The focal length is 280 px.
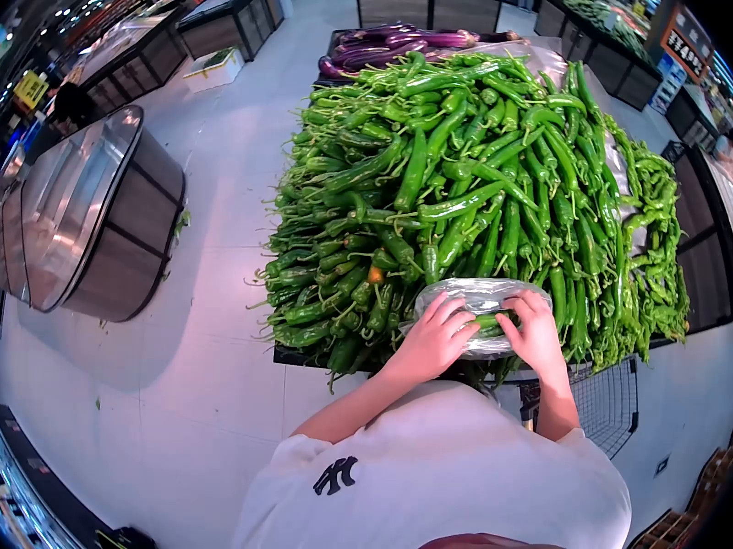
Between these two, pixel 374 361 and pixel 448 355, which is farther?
pixel 374 361

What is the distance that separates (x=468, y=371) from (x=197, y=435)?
5.720 ft

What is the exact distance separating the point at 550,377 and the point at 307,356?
50.1 centimetres

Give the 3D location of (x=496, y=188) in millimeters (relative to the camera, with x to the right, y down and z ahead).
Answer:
(230, -149, 443)

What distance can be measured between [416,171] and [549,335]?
0.363 metres

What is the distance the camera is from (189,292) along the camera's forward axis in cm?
160.3

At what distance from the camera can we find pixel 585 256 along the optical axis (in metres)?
0.455

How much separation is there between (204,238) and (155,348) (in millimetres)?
874

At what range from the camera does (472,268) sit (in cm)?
54.3

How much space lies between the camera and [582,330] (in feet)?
1.607

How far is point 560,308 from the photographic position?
0.492m

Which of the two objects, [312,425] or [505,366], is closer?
[312,425]

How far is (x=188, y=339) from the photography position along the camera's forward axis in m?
1.494

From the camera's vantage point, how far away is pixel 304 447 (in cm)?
35.0

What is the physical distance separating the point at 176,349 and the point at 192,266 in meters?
0.591

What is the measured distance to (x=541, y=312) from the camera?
368 mm

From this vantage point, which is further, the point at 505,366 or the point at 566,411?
the point at 505,366

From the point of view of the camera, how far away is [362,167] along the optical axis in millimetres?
492

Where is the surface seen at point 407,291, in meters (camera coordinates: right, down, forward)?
(0.078, 0.031, 0.532)

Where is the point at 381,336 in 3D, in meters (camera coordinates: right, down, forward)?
(0.031, 0.124, 0.558)

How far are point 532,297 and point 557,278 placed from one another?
187 mm
